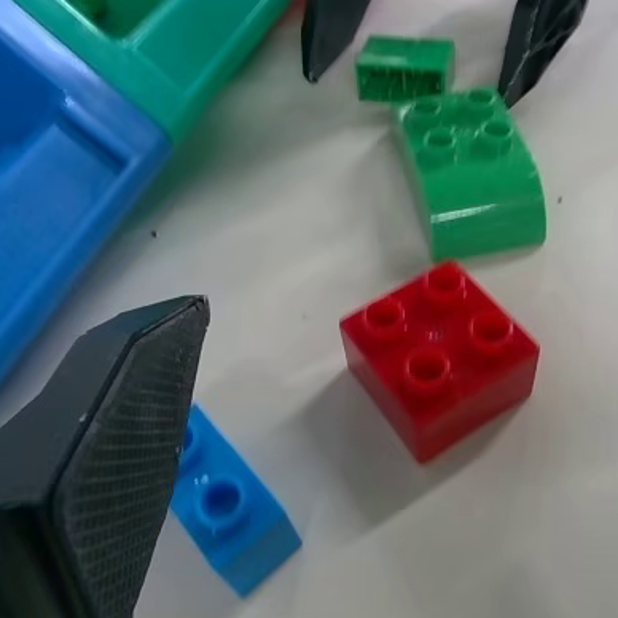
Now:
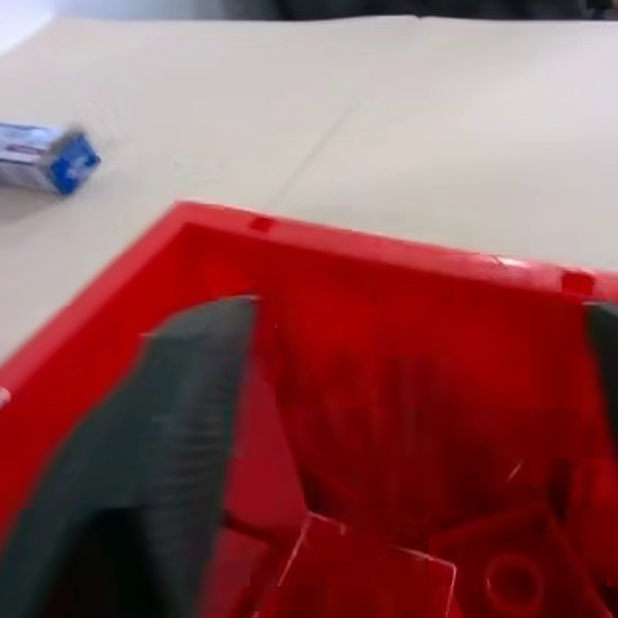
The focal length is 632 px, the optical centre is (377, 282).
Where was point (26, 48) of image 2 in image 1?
out of view
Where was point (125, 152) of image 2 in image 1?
out of view
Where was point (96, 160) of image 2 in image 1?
out of view
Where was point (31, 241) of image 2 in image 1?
out of view
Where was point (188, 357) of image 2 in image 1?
on the gripper
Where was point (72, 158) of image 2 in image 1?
out of view
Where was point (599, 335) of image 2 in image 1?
on the gripper
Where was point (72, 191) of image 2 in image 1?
out of view
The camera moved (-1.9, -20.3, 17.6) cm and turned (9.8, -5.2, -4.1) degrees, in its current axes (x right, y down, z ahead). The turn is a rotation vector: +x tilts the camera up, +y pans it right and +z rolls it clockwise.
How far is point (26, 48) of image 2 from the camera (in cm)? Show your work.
Same point in image 1: out of view, so can't triangulate
Depth by eye ≈ 58.7 cm
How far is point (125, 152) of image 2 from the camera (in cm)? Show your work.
Same point in image 1: out of view, so can't triangulate
Depth by eye ≈ 42.8 cm
